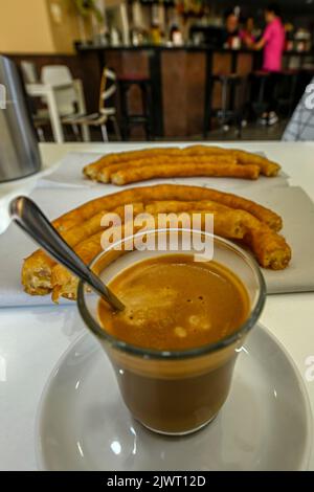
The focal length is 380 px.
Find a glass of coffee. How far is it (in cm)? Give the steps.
Location: (174, 323)
Opposite edges: (170, 434), (178, 229)
Apparent span = sqrt((178 - 170)**2 + (434 - 229)**2) = 205 px
True span ~ 9.3 cm
Depth = focal length * true span / apparent span = 380 * 9.3 / 205 = 17.2 cm
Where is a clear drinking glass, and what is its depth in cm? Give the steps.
Location: (184, 371)
Opposite edges: (170, 433), (180, 232)
Apparent span = sqrt((180 - 170)**2 + (433 - 232)**2) = 201 px
True span ~ 8.8 cm
Depth = focal length * true span / apparent span = 380 * 8.8 / 201 = 16.6 cm
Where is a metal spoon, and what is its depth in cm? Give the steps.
Location: (57, 245)
Opposite edges: (12, 201), (121, 310)
Apparent span = sqrt((121 - 12)**2 + (310 - 201)**2) = 154 px
True span ~ 6.2 cm
Depth = focal length * true span / apparent span = 380 * 6.2 / 154 = 15.3 cm
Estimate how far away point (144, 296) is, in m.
0.189
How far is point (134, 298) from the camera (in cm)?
18.8
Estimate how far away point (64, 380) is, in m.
0.189
